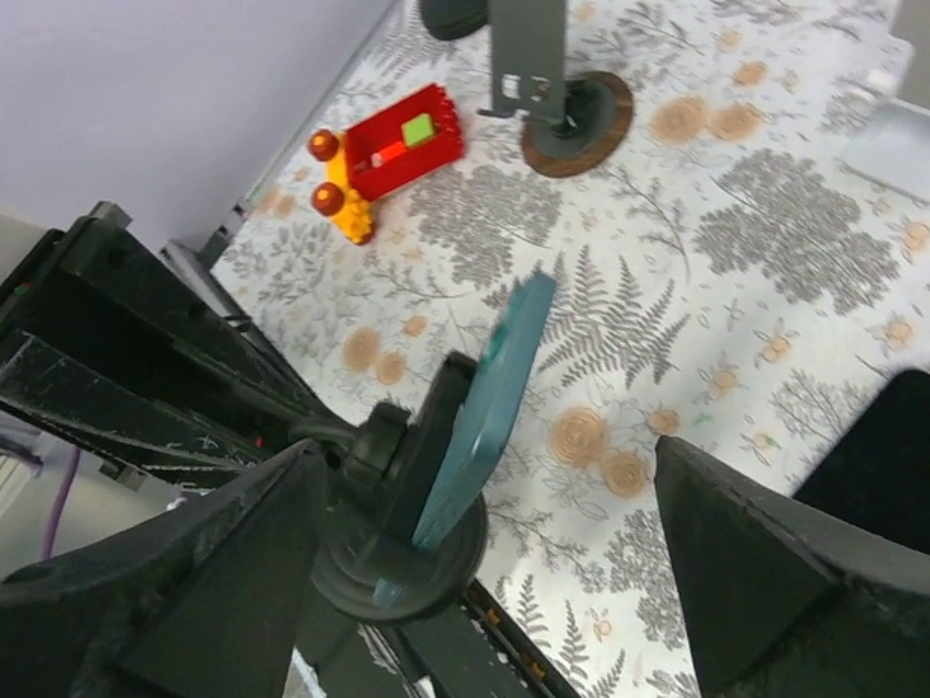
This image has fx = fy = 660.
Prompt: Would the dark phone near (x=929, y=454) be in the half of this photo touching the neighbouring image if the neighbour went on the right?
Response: yes

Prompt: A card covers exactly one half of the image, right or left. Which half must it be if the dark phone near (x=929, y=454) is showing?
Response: left

